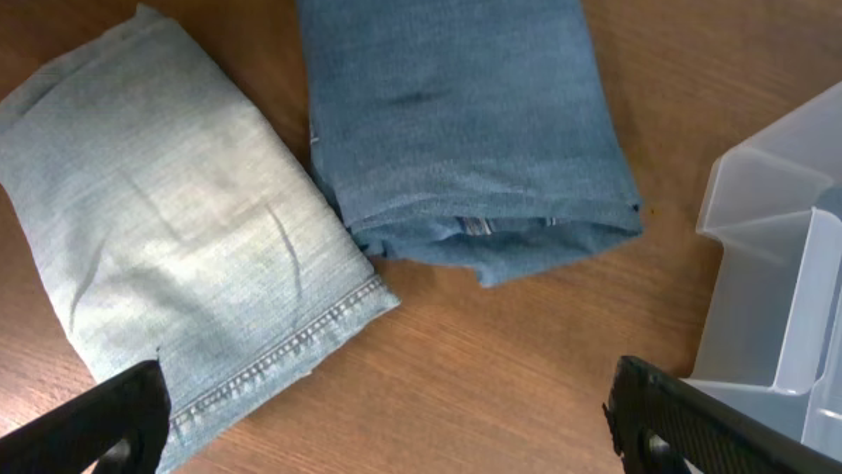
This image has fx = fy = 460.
> How far does the TCP still need to travel forward to reach the level of the light grey-blue cloth near (205, 270)? (Unit: centimeters) No need to be exact.
15
> Give the horizontal offset in the image from the fingertips to the light grey-blue cloth near (205, 270). (Unit: centimeters) No need to be exact.
left 11
